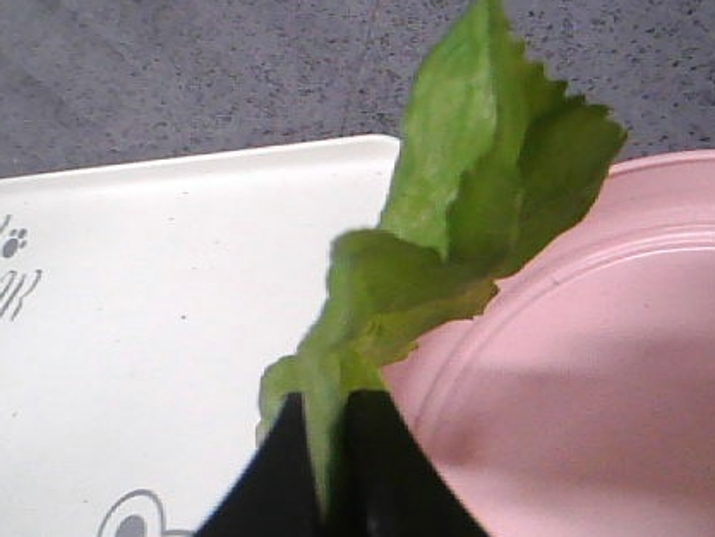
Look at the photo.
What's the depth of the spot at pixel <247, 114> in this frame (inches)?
I'd estimate 16.8in.

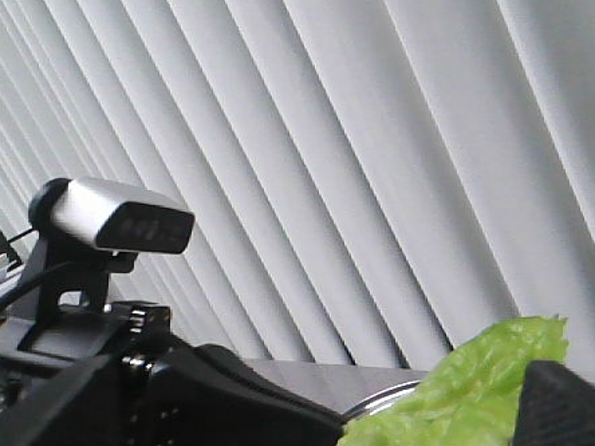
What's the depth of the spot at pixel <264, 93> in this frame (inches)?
I'd estimate 37.2in.

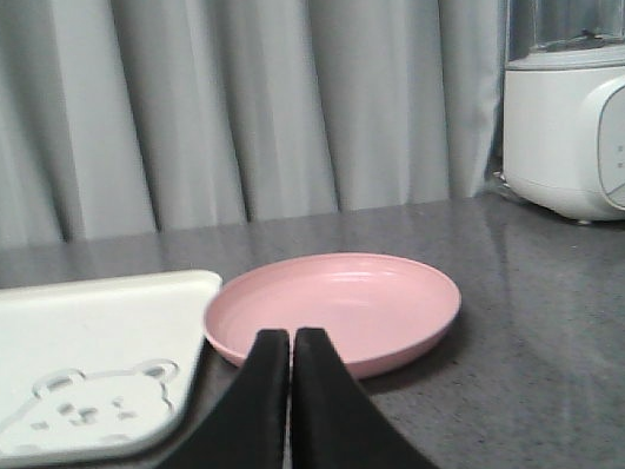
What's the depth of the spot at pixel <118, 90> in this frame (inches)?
I'd estimate 29.3in.

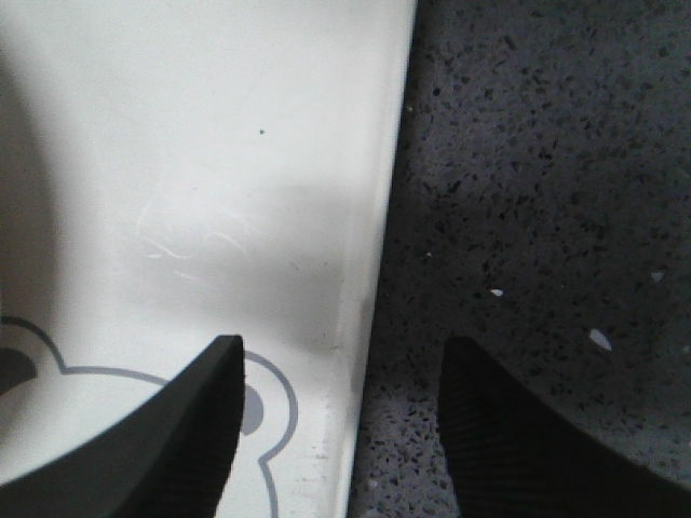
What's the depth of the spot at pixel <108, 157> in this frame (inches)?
I'd estimate 6.1in.

